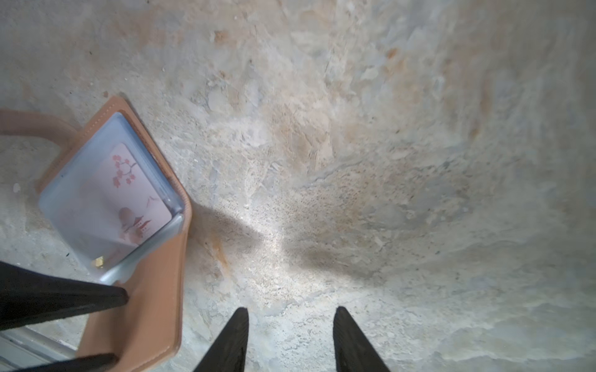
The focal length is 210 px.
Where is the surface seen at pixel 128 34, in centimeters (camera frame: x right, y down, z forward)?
(-10.1, -9.6, 13.1)

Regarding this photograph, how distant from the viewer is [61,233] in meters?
0.17

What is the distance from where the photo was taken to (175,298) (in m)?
0.12

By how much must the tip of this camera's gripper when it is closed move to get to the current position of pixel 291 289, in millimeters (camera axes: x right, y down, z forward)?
(1, 7, 45)

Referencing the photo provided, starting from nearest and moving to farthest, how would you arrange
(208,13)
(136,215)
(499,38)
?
(499,38), (208,13), (136,215)

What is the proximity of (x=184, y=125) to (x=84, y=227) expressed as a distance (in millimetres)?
117

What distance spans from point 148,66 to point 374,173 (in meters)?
0.15

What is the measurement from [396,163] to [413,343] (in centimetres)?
10.6

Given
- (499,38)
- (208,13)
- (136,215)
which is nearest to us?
(499,38)

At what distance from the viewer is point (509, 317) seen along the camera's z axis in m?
0.12

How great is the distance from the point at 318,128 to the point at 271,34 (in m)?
0.06

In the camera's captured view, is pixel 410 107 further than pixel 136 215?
No

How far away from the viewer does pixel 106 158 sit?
149 mm

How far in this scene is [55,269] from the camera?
0.18 metres

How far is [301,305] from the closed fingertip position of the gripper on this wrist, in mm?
49

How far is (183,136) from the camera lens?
0.446 ft

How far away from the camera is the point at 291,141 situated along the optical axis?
0.12 meters

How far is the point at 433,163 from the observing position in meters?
0.11

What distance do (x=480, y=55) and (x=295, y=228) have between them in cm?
12.5

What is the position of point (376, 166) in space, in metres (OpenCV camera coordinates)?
(0.049, -0.016, 0.117)

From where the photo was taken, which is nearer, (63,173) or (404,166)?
(404,166)

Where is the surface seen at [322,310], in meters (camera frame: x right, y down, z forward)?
(0.023, 0.070, 0.139)

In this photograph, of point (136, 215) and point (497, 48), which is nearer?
point (497, 48)

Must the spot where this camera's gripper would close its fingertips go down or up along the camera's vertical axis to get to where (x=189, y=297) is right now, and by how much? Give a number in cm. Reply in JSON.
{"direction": "down", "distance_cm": 1.9}

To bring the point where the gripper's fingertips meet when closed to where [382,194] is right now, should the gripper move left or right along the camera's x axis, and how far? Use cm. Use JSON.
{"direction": "right", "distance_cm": 5.3}

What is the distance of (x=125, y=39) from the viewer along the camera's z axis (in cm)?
13.2

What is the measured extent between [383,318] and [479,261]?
6.2 centimetres
